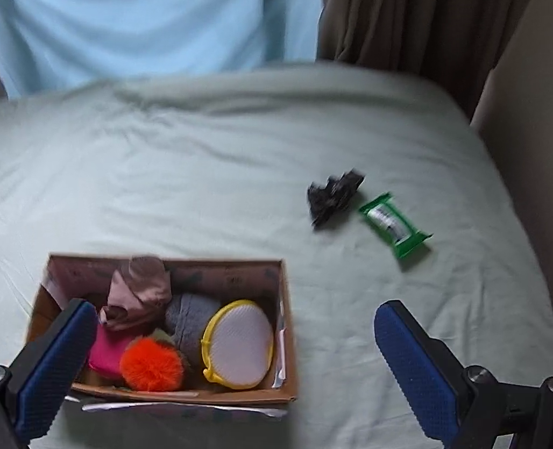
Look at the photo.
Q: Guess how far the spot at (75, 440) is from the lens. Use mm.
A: Approximately 306 mm.
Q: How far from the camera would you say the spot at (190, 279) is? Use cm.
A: Approximately 39.7 cm.
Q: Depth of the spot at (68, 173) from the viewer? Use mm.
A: Approximately 574 mm.
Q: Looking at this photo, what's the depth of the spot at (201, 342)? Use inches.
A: Approximately 13.6 in.
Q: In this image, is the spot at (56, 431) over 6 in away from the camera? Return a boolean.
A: True
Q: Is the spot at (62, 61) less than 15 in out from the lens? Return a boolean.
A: False
